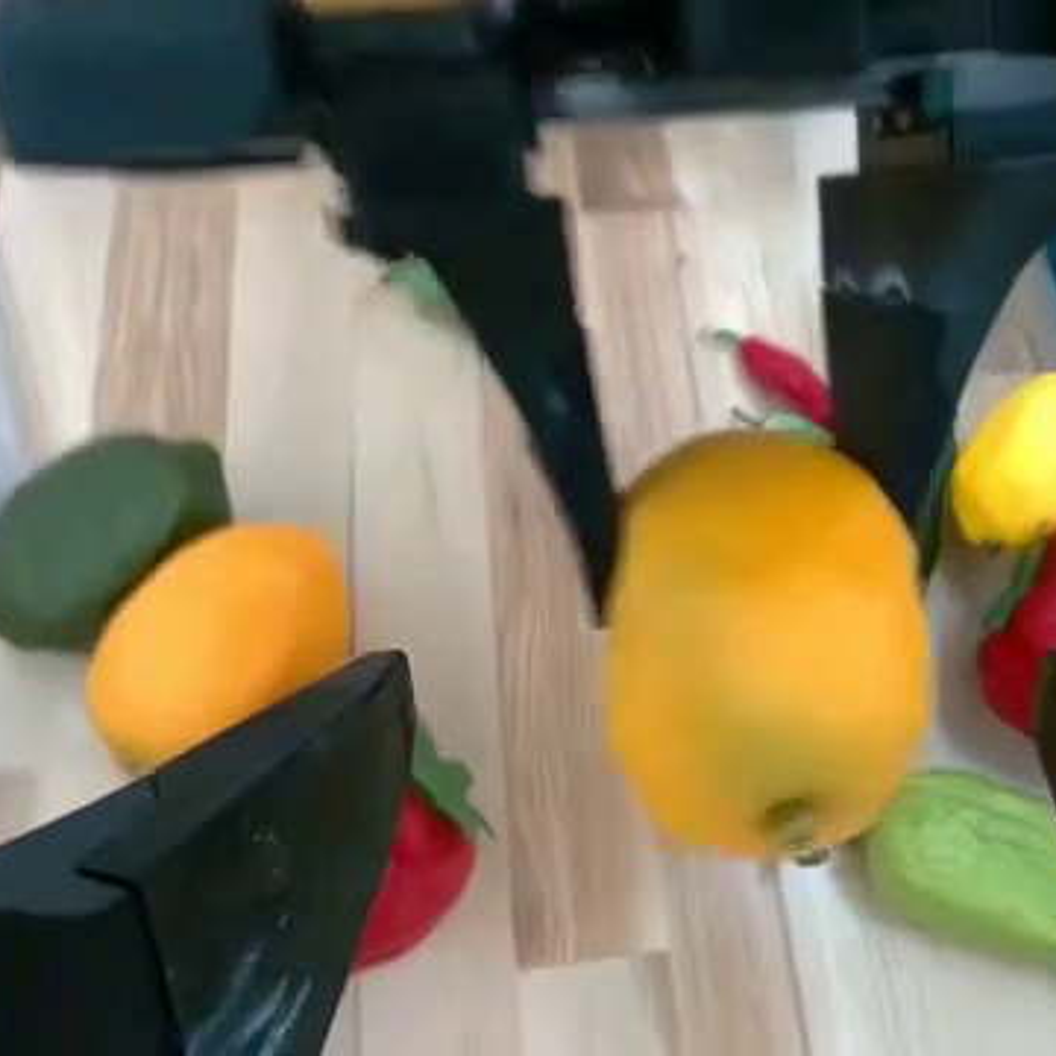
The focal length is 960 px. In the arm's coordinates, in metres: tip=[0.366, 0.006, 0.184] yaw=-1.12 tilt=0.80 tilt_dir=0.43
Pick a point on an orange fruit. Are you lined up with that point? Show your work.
Orange fruit: at (772, 702)
Going straight down, the gripper lands at: (709, 753)
Offset right in the image ≈ 0.008 m
Offset up in the image ≈ 0.006 m
Image right, in the arm's axes = (cos(yaw), sin(yaw)) = (cos(-1.12), sin(-1.12)) = (0.436, -0.900)
Image up, in the arm's axes = (-sin(yaw), cos(yaw)) = (0.900, 0.436)
Move = offset right × image right + offset up × image up = 0.008 × (0.436, -0.900) + 0.006 × (0.900, 0.436) = (0.009, -0.005) m
Goal = tip + move = (0.366, 0.006) + (0.009, -0.005) = (0.375, 0.001) m
Length of the move = √(0.009² + (-0.005)²) = 0.010 m
Lined up (within 0.02 m)? 0.010 < 0.02, so yes
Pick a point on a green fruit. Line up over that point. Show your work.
Green fruit: at (127, 497)
Going straight down, the gripper lands at: (709, 753)
Offset right in the image ≈ -0.154 m
Offset up in the image ≈ 0.096 m
Image right, in the arm's axes = (cos(yaw), sin(yaw)) = (cos(-1.12), sin(-1.12)) = (0.436, -0.900)
Image up, in the arm's axes = (-sin(yaw), cos(yaw)) = (0.900, 0.436)
Move = offset right × image right + offset up × image up = -0.154 × (0.436, -0.900) + 0.096 × (0.900, 0.436) = (0.019, 0.180) m
Goal = tip + move = (0.366, 0.006) + (0.019, 0.180) = (0.385, 0.186) m
Length of the move = √(0.019² + 0.180²) = 0.181 m
Lined up before moving (within 0.02 m)? 0.181 ≥ 0.02, so no
